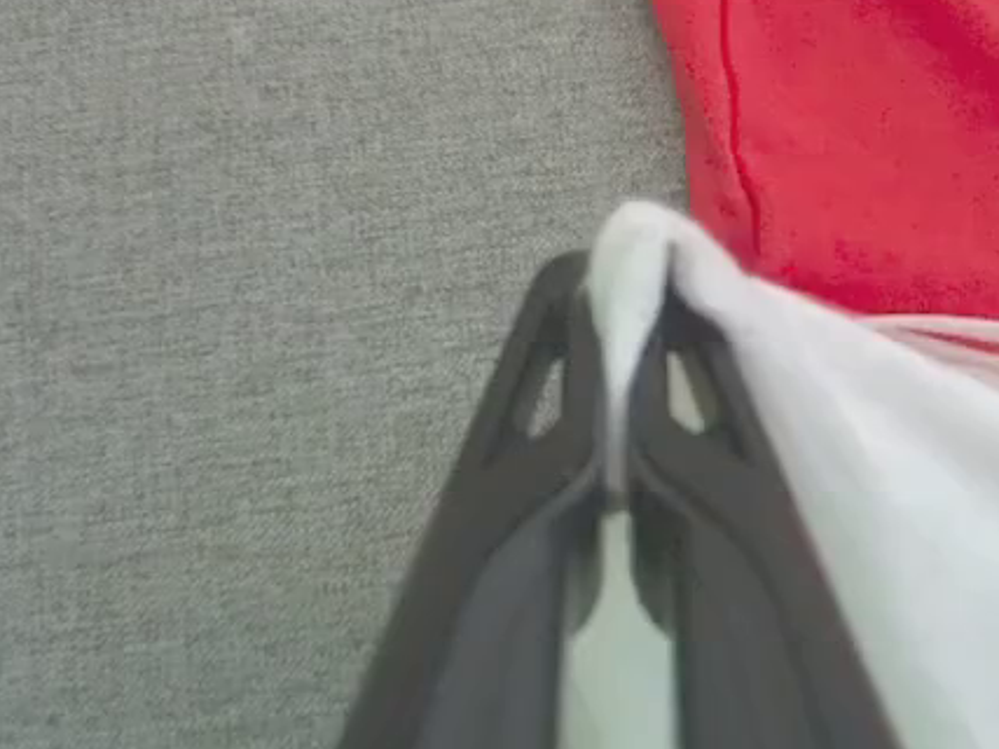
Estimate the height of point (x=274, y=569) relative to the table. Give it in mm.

It's 0 millimeters up.

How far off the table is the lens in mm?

The camera is at 170 millimeters.

